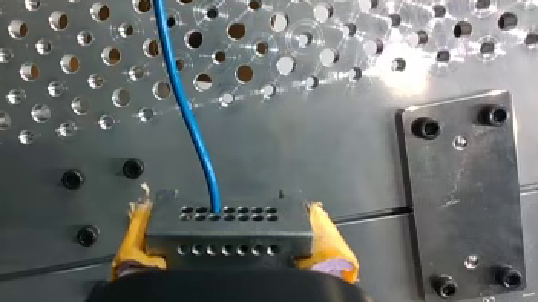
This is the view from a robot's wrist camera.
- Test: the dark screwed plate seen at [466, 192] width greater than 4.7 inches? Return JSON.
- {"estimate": false}
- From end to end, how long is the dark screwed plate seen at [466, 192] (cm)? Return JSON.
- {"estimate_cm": 10.1}
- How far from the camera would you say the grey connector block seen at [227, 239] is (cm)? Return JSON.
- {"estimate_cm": 10.7}
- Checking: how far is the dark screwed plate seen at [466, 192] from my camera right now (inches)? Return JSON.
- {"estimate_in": 8.7}
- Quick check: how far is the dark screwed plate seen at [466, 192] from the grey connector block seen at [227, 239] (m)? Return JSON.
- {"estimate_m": 0.162}
